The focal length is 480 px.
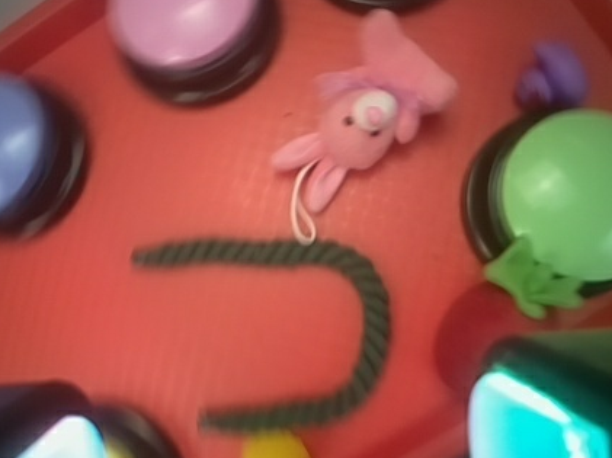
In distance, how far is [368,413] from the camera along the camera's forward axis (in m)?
0.22

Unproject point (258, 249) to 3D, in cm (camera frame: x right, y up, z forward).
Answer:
(-2.3, -1.0, 23.3)

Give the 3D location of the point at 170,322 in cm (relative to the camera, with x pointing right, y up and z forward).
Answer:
(-6.8, -4.6, 23.7)

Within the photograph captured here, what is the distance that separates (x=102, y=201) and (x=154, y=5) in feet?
0.33

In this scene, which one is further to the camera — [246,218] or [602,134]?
[246,218]

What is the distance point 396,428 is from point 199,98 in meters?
0.19

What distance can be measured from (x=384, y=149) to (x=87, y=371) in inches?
7.26

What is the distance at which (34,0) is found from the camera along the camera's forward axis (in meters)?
0.27

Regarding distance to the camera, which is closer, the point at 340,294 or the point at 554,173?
the point at 554,173

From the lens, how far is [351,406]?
0.724ft

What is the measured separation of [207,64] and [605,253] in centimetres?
18.9

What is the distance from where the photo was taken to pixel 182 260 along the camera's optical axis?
23.7 centimetres

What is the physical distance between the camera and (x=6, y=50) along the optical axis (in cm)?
25.2

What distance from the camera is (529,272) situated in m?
0.18

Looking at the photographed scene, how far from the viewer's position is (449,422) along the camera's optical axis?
0.21 m

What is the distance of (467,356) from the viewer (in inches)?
7.38

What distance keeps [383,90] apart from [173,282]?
135 millimetres

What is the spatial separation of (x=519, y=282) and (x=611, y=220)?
0.05m

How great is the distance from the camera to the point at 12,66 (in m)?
0.26

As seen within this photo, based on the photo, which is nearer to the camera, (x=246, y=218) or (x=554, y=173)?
(x=554, y=173)

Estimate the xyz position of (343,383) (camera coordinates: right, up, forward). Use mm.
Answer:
(18, -73, 225)
